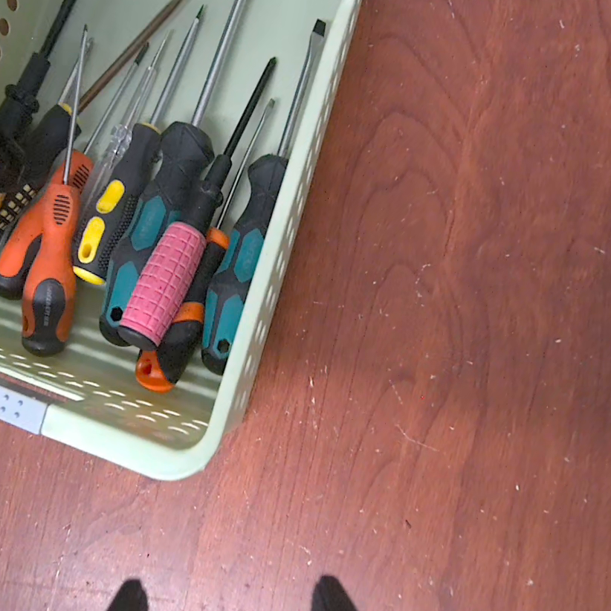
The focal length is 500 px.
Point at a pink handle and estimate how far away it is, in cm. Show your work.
Position in the image: (166, 278)
Edges: (134, 344), (190, 226)
Span in the image = √((190 − 134)² + (344 − 226)²) = 131 px
True span ≈ 5.7 cm
Distance = focal length × true span ÷ span in the image = 500 × 5.7 ÷ 131 = 21.8 cm
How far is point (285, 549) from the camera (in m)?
0.237
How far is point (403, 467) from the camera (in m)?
0.232
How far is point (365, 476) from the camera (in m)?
0.235
